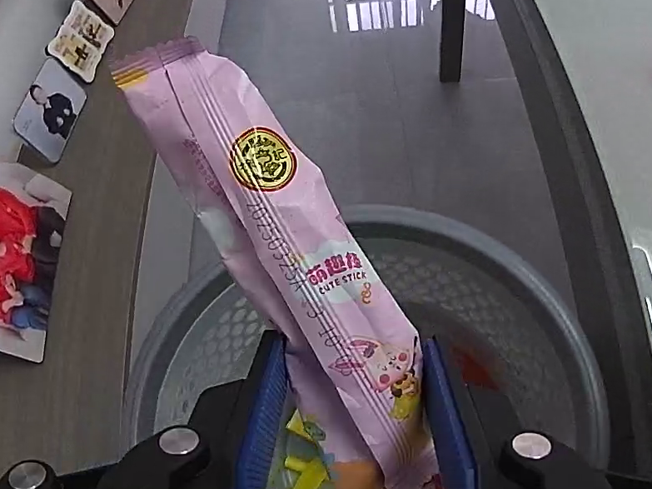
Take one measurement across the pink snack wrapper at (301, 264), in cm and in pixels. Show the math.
Actual size: about 2.8 cm
Edges: (246, 294), (353, 237)
Size in pixels = sqrt((353 - 246)^2 + (294 - 237)^2) = 121 px
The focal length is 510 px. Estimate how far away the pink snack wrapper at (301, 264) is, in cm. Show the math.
Distance = focal length * actual size / size in pixels = 510 * 2.8 / 121 = 11.8 cm
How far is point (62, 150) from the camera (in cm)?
79.2
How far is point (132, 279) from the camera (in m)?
0.66
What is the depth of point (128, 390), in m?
0.26
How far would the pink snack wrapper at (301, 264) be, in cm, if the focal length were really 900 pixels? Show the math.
Distance = focal length * actual size / size in pixels = 900 * 2.8 / 121 = 20.8 cm
